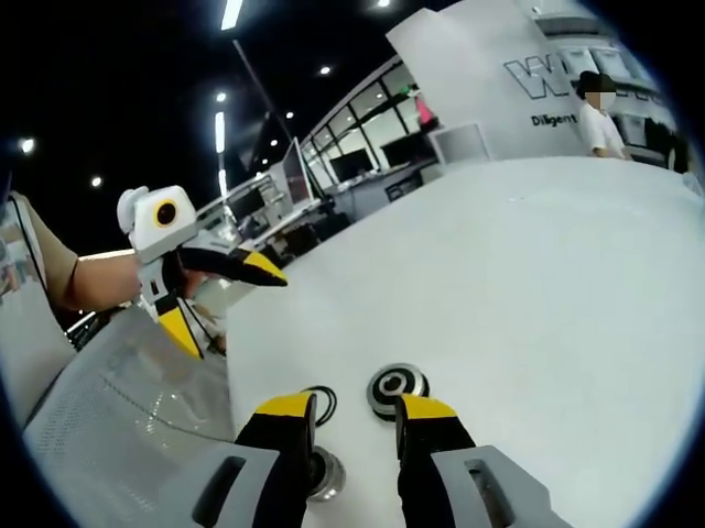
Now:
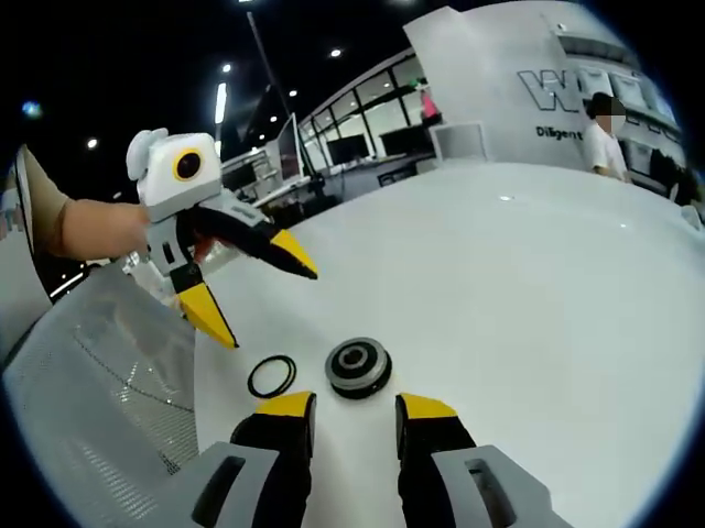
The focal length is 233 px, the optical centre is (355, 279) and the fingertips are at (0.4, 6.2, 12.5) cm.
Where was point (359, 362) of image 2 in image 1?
[399, 388]
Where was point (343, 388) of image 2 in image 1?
[384, 413]
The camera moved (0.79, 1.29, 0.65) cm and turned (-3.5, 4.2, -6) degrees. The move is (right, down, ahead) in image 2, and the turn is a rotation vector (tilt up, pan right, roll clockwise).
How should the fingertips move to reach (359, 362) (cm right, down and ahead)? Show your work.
In image 1: (399, 388)
Lens distortion: too large to triangulate
Depth by eye: about 14.0 cm
Right of the camera: about 0.3 cm
Down from the camera: about 5.2 cm
From the fingertips = (right, down, depth) - fingertips = (0.3, 5.2, 14.0) - (0.4, 6.2, 12.5) = (-0.1, -1.0, 1.5) cm
Would the fingertips close on that exact spot? maybe
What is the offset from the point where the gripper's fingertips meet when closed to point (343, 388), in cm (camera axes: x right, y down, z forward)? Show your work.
In image 1: (384, 413)
Lens distortion: too large to triangulate
Depth by eye: about 13.7 cm
Right of the camera: about -0.8 cm
Down from the camera: about 6.9 cm
From the fingertips = (right, down, depth) - fingertips = (-0.8, 6.9, 13.7) - (0.4, 6.2, 12.5) = (-1.2, 0.7, 1.2) cm
Would the fingertips close on that exact spot? maybe
